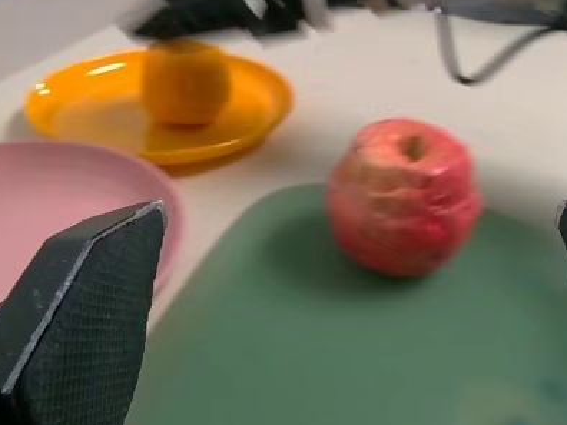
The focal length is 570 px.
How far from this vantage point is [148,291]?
0.09 m

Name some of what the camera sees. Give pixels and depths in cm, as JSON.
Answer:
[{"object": "orange-yellow round toy fruit", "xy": [185, 82], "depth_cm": 38.1}]

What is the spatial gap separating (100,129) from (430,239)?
25.8cm

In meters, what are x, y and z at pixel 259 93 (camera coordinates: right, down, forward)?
(-0.019, -0.098, 0.461)

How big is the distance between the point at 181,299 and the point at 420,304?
0.373 ft

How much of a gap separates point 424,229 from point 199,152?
162 mm

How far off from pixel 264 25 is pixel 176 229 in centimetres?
13.1

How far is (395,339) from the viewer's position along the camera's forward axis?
0.829 ft

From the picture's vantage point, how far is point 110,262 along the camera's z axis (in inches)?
3.13

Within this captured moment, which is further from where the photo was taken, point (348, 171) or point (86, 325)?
point (348, 171)

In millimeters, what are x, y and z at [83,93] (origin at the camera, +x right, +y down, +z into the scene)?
(-159, -95, 452)

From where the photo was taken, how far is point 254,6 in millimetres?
316

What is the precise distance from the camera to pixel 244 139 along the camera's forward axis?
0.38m

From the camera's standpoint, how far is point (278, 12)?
0.32m

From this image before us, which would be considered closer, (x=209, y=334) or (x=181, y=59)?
(x=209, y=334)

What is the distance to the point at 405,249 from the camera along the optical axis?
0.852 feet

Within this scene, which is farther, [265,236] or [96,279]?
[265,236]

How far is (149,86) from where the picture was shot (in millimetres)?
390
